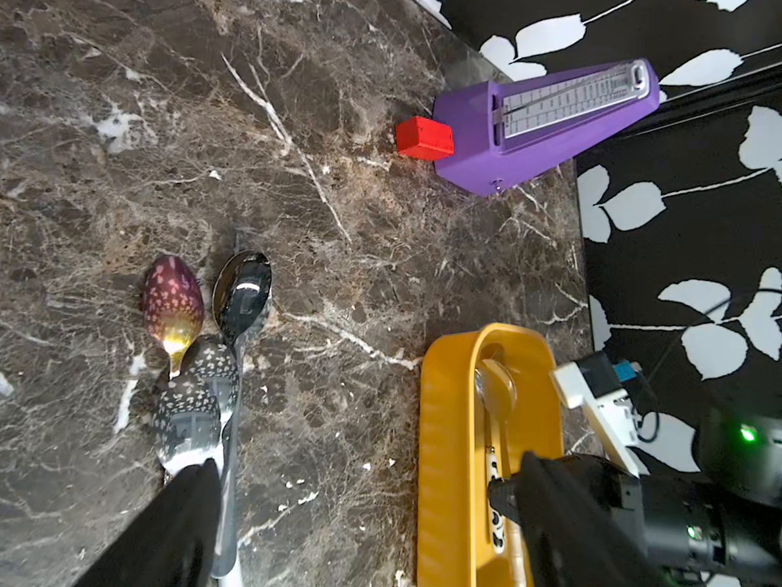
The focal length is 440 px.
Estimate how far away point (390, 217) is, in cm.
42.4
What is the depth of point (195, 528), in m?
0.08
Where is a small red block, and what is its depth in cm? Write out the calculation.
Pixel: (423, 138)
Edge pixels: (395, 133), (453, 144)
Span in pixels = sqrt((453 - 395)^2 + (144 - 133)^2) = 59 px
Actual span ≈ 6.3 cm
Depth = focal length * actual span / span in pixels = 440 * 6.3 / 59 = 47.0 cm
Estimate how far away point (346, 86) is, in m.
0.41
